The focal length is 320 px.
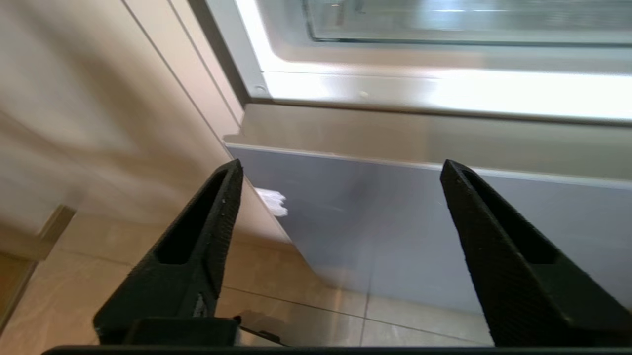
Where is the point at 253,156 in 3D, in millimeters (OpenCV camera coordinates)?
(-64, -23, 325)

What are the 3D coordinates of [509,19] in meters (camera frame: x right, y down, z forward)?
(0.172, -0.141, 0.279)

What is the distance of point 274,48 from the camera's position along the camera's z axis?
0.29 meters

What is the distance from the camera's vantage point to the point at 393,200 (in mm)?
348

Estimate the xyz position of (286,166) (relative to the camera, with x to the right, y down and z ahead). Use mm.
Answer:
(-31, -12, 331)

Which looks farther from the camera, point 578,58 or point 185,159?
point 185,159

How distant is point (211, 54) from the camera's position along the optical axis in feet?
1.11

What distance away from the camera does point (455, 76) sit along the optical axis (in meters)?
0.28

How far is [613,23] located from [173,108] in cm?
46.9

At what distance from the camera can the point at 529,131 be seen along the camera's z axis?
0.29 metres

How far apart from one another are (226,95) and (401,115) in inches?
8.26

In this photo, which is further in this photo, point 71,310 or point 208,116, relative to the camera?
point 71,310

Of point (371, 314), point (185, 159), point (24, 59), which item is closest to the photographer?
point (24, 59)

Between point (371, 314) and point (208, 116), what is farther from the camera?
point (371, 314)

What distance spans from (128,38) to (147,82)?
6.4cm

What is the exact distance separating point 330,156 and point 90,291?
1179mm

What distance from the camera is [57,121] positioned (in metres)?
0.51

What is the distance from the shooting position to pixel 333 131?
31.3 centimetres

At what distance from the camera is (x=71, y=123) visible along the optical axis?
1.673 feet

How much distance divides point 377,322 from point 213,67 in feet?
2.77

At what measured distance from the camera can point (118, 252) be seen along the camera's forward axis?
1.12 meters

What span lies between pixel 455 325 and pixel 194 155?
2.732 feet

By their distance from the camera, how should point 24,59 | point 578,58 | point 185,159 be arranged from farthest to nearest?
1. point 185,159
2. point 24,59
3. point 578,58
